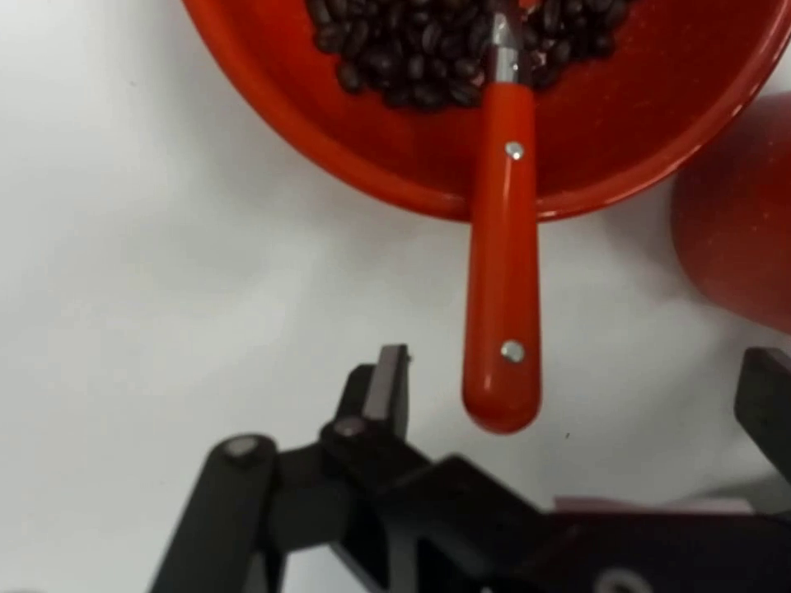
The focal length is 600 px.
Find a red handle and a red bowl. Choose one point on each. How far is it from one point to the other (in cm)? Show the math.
Red handle: at (502, 332), depth ≈ 12.3 cm
Red bowl: at (634, 109), depth ≈ 17.8 cm
Offset in the image plane ≈ 7.6 cm
Depth offset = 17.8 − 12.3 = 5.5 cm
Distance = √(offset in the image plane² + depth offset²) = √(7.6² + 5.5²) = 9.4 cm
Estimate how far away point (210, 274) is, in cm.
20.1
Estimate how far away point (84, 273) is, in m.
0.196
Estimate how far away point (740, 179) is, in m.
0.173
